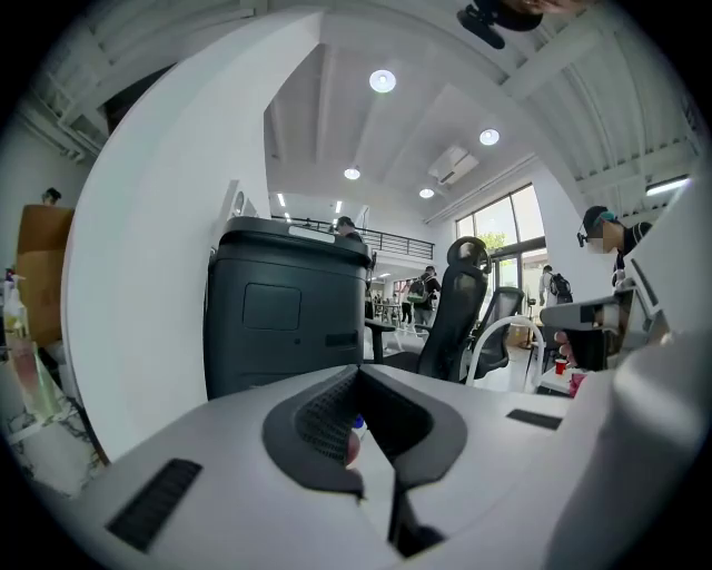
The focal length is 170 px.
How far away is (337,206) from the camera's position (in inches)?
220.55

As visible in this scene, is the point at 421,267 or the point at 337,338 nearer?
the point at 337,338

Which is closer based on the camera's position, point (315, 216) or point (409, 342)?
point (409, 342)

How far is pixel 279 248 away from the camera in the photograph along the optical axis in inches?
16.99

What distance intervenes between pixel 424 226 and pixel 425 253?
3.610 ft

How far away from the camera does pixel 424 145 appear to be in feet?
11.952

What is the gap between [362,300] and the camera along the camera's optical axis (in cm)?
60.9

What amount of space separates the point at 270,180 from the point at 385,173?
3.811 m

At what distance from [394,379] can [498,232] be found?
6.109 metres

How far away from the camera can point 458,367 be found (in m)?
0.666

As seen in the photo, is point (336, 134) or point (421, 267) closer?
point (336, 134)

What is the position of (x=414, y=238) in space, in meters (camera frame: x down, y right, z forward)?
(-1.821, 2.306, 6.314)

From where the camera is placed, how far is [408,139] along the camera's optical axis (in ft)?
11.673

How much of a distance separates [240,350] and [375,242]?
5928 millimetres

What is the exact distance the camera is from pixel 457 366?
0.668 meters

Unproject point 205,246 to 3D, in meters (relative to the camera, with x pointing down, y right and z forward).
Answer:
(-0.086, -0.342, 0.299)

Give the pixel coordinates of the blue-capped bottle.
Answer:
(356, 434)

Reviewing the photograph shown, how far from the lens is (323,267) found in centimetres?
50.0
